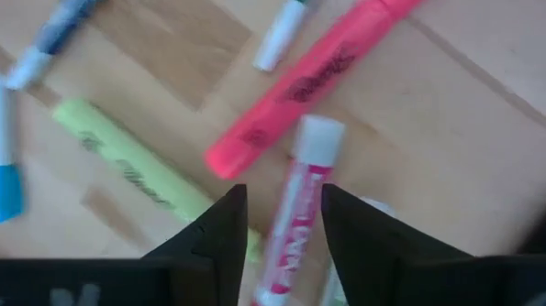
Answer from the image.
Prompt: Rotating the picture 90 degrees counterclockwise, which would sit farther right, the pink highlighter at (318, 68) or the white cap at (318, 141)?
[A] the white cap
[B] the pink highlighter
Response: [A]

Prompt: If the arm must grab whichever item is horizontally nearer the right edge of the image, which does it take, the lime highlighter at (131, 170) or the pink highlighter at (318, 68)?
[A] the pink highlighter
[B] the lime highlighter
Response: [A]

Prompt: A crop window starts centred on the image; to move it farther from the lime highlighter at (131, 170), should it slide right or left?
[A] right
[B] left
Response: [A]

